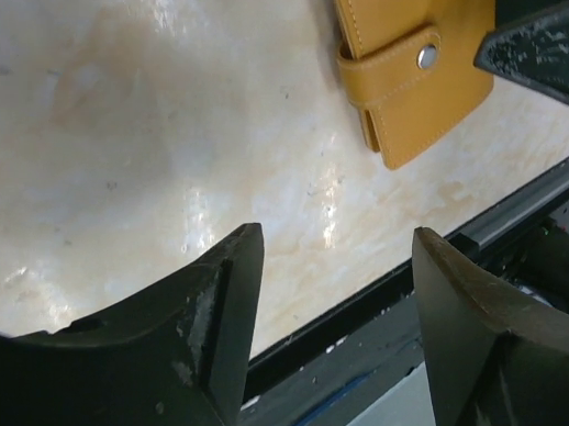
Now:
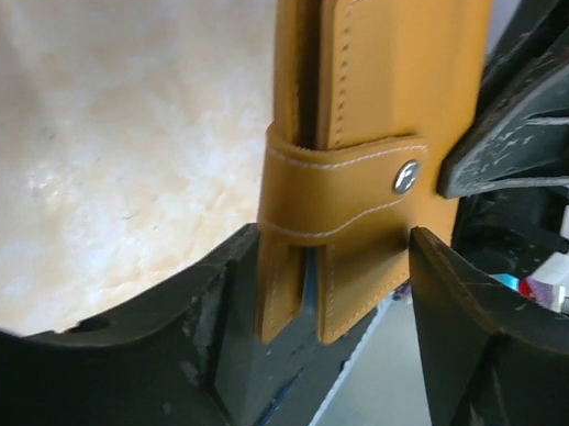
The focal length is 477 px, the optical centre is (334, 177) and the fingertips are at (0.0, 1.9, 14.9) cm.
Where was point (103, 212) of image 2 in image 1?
[294, 183]
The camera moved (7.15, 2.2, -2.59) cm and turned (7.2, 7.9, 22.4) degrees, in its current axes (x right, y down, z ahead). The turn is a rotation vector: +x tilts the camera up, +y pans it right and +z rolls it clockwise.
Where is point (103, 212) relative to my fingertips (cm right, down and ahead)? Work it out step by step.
In image 1: (294, 183)
Lens distortion: small
Without the rotation = (294, 183) rotated by (-7.2, -7.9, -22.4) degrees = (245, 271)
Parallax in x = 245 - 103 = 142 px
Pixels from centre = 245 - 334 = -89 px
Depth = (focal length * move right - pixels from centre * move ahead) / parallax = (477 * 7.15 - (-89) * (-2.59)) / 142 = (3410.55 - 230.51) / 142 = 3180.04 / 142 = 22.4 cm
Right of the camera = (x - centre x) * depth / focal length = (103 - 334) * 22.4 / 477 = -10.8 cm
Down from the camera = (y - centre y) * depth / focal length = (212 - 177) * 22.4 / 477 = 1.6 cm
From the fingertips = (right, down, depth) - fingertips = (-10.8, 1.6, 22.4) - (0.0, 1.9, 14.9) = (-10.8, -0.3, 7.5) cm
Between the fingers? no
